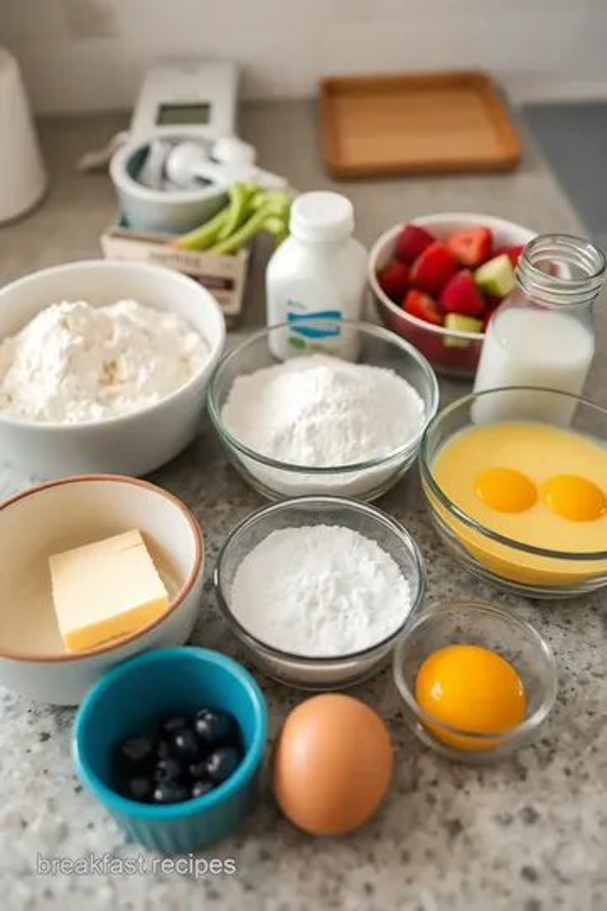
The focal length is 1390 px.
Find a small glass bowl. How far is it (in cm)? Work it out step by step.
Location: (356, 350)
Endpoints: (218, 432), (435, 380)
Apparent size = sqrt((435 - 218)**2 + (432 - 380)**2) = 223 px
Actual size ~ 12.1 cm
Distance = focal length * actual size / apparent size = 1390 * 12.1 / 223 = 75.4 cm
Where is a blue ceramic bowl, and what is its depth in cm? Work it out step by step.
Location: (144, 711)
Endpoints: (162, 648), (181, 852)
Apparent size = sqrt((181 - 162)**2 + (852 - 648)**2) = 205 px
Actual size ~ 9.0 cm
Distance = focal length * actual size / apparent size = 1390 * 9.0 / 205 = 61.0 cm
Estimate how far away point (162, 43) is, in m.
0.991
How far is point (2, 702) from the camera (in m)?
0.655
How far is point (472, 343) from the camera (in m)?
0.773
